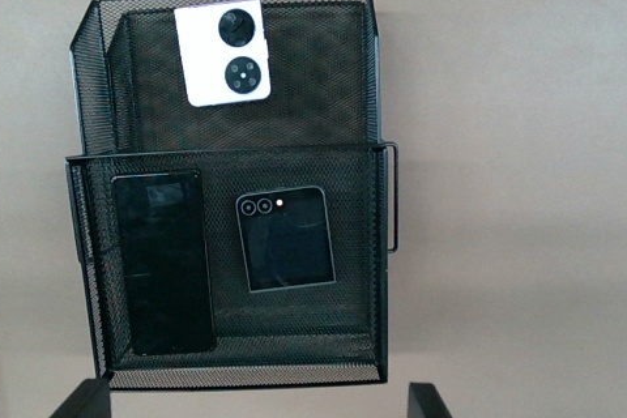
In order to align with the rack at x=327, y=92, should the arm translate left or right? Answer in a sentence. The rack at x=327, y=92 lies to the gripper's right.
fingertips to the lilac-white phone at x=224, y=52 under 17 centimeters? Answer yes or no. no
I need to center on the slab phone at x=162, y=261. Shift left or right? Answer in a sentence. To center on the slab phone at x=162, y=261, the arm must translate left.
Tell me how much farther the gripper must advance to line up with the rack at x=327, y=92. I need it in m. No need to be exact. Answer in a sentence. Moving straight along its axis, the tool tip reaches the level of the rack at x=327, y=92 after 0.38 meters.
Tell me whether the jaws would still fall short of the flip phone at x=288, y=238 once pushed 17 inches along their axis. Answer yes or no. no
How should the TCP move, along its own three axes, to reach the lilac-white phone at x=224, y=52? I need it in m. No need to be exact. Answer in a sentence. Measured from the fingertips in gripper coordinates, the lilac-white phone at x=224, y=52 lies 0.05 meters left, 0.16 meters up and 0.29 meters forward.
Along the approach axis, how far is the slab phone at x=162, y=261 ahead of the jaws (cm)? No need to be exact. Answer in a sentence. Ignoring sideways offset, the slab phone at x=162, y=261 is ahead of the fingertips along the gripper's pointing direction by 26 centimeters.
